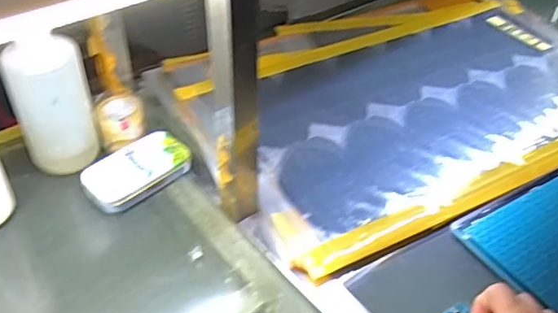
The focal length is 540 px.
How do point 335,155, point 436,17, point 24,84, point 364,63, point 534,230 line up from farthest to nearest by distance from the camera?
point 436,17 > point 364,63 > point 335,155 > point 534,230 > point 24,84

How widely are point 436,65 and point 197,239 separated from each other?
1.447ft

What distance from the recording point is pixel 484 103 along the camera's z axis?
70.9cm

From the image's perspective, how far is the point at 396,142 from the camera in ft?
2.13

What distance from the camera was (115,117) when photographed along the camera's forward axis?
59.0cm

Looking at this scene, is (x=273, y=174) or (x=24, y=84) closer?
(x=24, y=84)

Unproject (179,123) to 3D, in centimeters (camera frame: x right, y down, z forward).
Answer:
(-12.3, -4.0, 67.0)

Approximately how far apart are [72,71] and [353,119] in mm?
333

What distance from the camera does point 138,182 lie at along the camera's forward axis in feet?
1.86

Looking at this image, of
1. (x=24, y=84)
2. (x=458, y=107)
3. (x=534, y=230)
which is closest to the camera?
(x=24, y=84)

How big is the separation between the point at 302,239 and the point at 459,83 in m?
0.35

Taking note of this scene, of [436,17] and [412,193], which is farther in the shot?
[436,17]

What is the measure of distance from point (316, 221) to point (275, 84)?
24.4 centimetres

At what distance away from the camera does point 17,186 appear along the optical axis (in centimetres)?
57.8

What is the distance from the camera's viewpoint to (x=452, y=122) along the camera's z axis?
26.74 inches

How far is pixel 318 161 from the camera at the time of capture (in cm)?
62.4

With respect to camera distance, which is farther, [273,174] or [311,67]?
[311,67]

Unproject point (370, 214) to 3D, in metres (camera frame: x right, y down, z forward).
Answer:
(0.094, 0.060, 0.562)

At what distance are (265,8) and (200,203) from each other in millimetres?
1260

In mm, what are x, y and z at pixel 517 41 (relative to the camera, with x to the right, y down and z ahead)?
(360, -175, 820)

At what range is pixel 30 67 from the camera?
0.51 metres

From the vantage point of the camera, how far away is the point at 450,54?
0.80 metres

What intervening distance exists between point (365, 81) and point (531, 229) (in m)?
0.29
